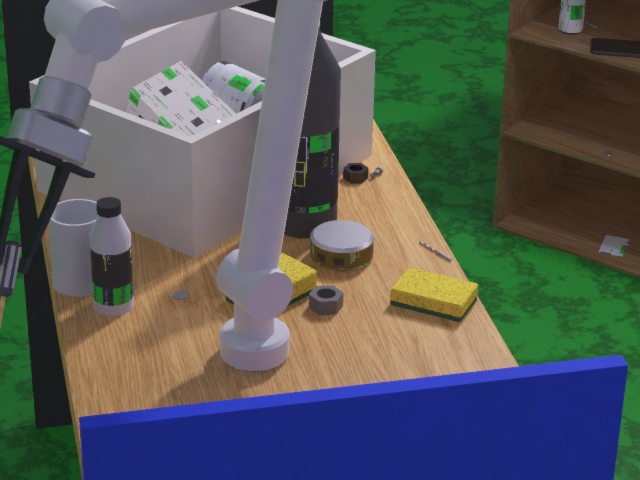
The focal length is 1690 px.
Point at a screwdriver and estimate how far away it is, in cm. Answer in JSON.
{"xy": [8, 272], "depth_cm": 178.4}
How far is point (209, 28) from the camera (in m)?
2.592
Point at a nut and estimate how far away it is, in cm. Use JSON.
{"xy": [355, 173], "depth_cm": 244.8}
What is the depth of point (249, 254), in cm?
197.0
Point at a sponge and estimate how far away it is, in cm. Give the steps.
Location: (434, 294)
Edge pixels: (394, 284), (473, 304)
Span in the image = √((473 - 394)² + (304 - 284)²) = 81 px
Physical span ≈ 10.3 cm
Distance = focal length · physical span / span in the image = 1690 · 10.3 / 81 = 214.9 cm
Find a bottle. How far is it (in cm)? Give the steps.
Location: (111, 260)
Edge pixels: (108, 197), (113, 315)
Span in the image = √((113 - 108)² + (315 - 197)²) = 118 px
Physical span ≈ 15.4 cm
Distance = focal length · physical span / span in the image = 1690 · 15.4 / 118 = 220.6 cm
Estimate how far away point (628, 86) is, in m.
3.896
